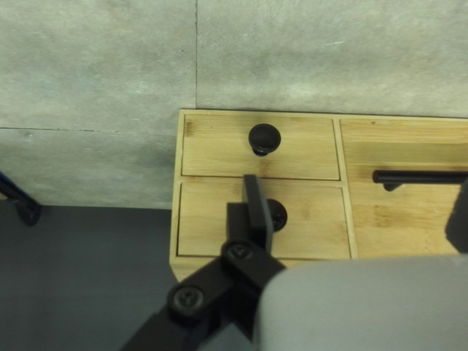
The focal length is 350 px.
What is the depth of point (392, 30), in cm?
26.7
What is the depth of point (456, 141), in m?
0.358
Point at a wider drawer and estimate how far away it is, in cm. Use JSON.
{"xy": [217, 152], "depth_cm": 34.5}
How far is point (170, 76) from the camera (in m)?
0.323
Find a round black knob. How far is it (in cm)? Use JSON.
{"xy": [265, 136], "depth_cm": 32.5}
